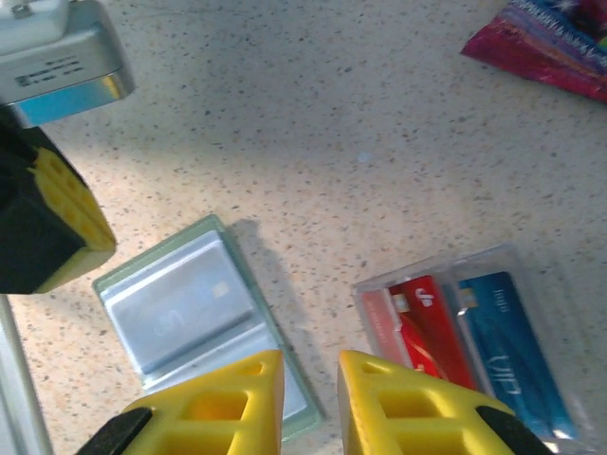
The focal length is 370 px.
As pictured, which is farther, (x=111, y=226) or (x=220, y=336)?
(x=111, y=226)

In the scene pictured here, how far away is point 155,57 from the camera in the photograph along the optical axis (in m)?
0.277

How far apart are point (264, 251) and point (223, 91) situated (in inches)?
4.74

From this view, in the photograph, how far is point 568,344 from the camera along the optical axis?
0.231 metres

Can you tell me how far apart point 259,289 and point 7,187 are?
15.3cm

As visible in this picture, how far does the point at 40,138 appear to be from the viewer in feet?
0.576

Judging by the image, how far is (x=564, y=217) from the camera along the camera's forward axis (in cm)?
23.7

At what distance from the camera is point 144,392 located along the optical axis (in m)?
0.258

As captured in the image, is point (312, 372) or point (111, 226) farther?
point (111, 226)

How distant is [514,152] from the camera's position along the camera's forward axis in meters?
0.243

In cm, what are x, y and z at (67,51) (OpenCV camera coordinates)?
(-7.3, -5.6, 11.3)

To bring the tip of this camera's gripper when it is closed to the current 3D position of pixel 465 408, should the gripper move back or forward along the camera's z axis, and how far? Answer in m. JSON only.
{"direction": "back", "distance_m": 0.031}

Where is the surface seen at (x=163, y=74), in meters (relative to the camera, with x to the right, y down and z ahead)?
(-0.105, -0.117, 0.275)

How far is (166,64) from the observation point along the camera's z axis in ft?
0.904

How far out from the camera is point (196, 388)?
0.071 metres

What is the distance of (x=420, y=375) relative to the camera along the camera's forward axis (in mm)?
74

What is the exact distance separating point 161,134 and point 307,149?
109mm

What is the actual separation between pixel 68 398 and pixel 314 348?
18.2 centimetres

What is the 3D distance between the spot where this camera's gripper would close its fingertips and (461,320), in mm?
128

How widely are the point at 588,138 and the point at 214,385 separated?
0.276 meters

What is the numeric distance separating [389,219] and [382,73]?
0.335 feet

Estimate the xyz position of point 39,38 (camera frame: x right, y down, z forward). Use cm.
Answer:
(-8.0, -5.8, 11.0)

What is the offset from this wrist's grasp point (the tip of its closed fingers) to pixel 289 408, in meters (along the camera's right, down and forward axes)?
(-0.011, 0.080, 0.147)

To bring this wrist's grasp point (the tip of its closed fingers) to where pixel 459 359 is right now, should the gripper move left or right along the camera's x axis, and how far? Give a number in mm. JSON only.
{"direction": "right", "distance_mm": 79}

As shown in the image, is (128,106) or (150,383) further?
(128,106)
